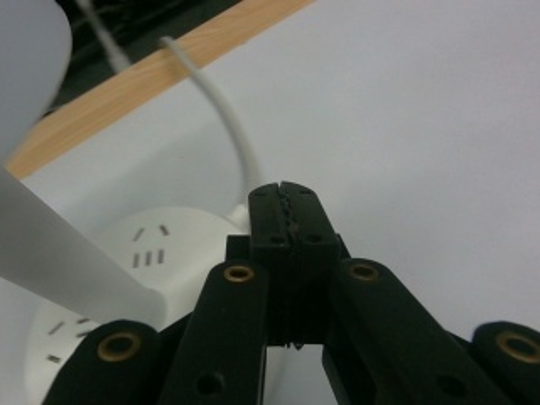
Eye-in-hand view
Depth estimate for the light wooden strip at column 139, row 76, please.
Approximately 336 millimetres.
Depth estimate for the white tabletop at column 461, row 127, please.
Approximately 216 millimetres.
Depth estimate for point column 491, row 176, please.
Approximately 196 millimetres.
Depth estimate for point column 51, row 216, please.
Approximately 99 millimetres.
